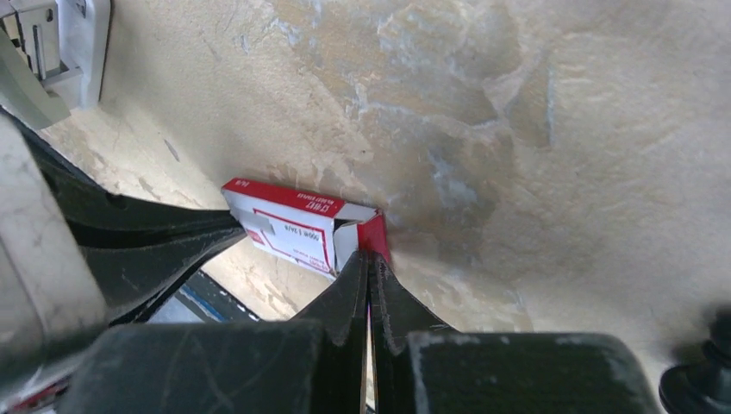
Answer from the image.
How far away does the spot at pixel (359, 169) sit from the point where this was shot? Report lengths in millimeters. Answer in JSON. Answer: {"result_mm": 136}
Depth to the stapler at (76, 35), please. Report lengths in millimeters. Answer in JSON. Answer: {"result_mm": 167}
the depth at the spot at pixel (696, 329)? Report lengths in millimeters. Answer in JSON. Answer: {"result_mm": 102}
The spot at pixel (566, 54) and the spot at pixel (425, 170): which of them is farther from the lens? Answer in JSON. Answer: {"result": "spot at pixel (425, 170)"}
